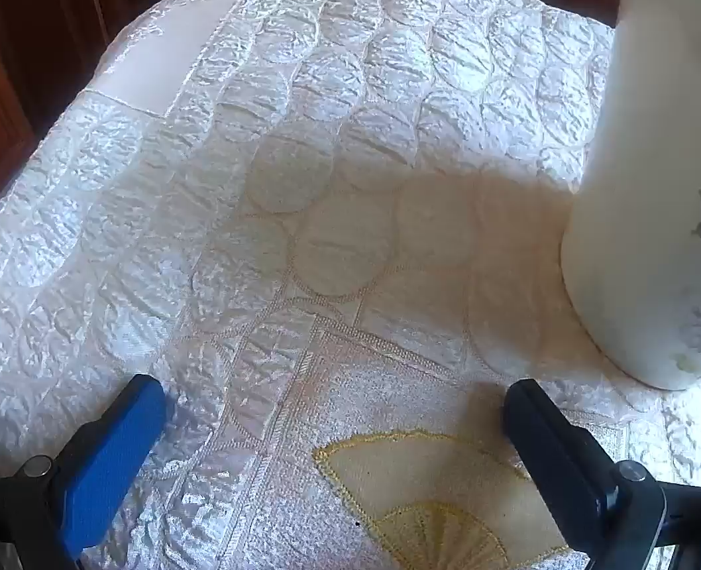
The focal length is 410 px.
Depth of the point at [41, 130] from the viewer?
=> 82.7 cm
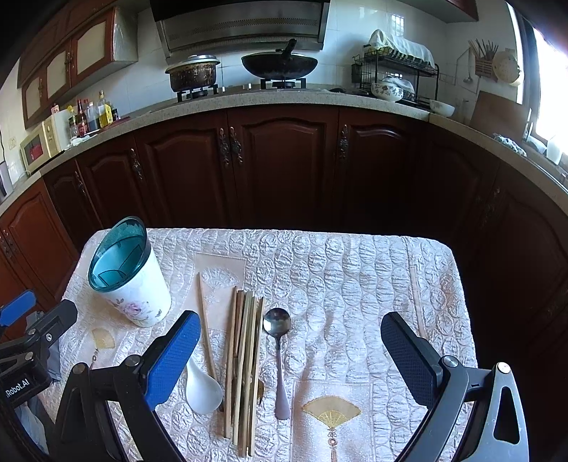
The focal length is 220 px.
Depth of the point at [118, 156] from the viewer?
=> 70.7 cm
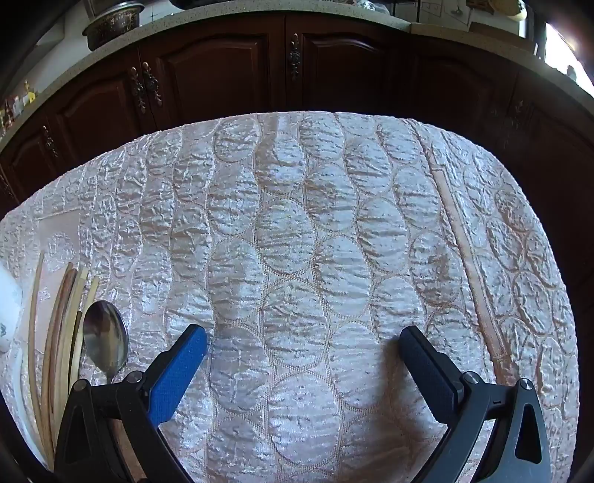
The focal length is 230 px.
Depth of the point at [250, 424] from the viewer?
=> 7.5 cm
